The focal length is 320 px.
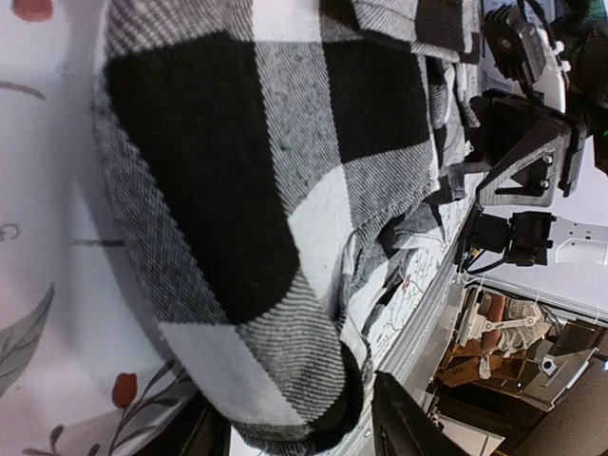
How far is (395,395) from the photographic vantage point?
0.076 metres

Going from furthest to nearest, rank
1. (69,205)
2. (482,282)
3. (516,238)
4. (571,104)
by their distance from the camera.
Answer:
(482,282) > (516,238) > (571,104) > (69,205)

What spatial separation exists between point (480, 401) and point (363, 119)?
5.321m

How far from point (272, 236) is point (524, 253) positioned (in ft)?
1.685

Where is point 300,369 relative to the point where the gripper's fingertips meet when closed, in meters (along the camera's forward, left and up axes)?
(-0.024, 0.000, 0.018)

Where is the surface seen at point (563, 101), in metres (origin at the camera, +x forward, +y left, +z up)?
(0.174, -0.196, 0.091)

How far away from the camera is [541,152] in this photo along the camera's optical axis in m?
0.169

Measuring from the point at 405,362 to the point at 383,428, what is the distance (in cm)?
28.0

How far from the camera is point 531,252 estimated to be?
0.418 metres

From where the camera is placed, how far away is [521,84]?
0.187m

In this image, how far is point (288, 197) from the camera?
3.21 inches

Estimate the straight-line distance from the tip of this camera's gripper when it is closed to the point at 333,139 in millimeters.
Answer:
77

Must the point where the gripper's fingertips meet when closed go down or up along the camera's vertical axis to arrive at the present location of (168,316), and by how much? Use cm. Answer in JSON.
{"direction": "up", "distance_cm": 3.3}

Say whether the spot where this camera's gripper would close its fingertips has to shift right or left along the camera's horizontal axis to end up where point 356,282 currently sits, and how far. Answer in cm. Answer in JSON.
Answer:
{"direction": "right", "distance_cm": 2.3}

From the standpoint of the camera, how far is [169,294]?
57 millimetres

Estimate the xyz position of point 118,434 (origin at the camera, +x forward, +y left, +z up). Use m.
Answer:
(0.064, 0.049, -0.056)

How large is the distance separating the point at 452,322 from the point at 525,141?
66.5cm

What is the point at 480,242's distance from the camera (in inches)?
19.18

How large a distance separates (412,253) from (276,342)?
186 millimetres

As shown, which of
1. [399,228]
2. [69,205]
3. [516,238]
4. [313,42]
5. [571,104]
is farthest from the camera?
[516,238]

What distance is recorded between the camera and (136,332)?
0.067 m

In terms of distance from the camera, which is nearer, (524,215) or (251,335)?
(251,335)

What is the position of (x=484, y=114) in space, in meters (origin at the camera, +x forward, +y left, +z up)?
(0.217, -0.145, 0.086)

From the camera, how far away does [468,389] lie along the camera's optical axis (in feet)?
13.509

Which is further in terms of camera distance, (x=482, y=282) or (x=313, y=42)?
(x=482, y=282)

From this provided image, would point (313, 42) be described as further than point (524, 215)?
No
